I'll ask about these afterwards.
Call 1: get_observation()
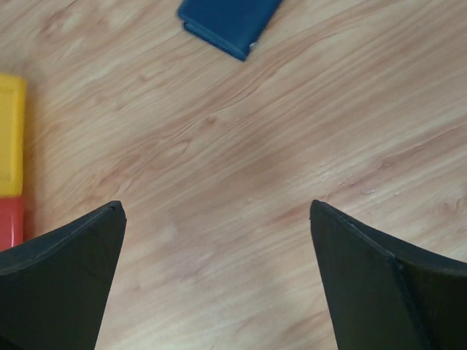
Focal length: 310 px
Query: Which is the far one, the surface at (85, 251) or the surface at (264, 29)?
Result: the surface at (264, 29)
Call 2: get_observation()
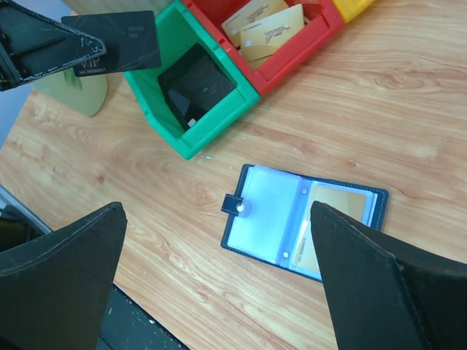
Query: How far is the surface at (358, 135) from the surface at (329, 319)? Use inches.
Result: approx. 7.4 inches
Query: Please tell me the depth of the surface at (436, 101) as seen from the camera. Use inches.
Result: approx. 12.4 inches
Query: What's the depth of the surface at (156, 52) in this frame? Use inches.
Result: approx. 12.0 inches
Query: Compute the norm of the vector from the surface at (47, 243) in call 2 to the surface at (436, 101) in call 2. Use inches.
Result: approx. 13.9 inches
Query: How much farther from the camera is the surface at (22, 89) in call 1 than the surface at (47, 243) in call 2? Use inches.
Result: 8.4 inches
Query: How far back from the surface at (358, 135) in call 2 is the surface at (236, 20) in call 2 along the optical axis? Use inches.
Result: approx. 4.1 inches
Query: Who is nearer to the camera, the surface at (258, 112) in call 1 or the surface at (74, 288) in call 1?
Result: the surface at (74, 288) in call 1
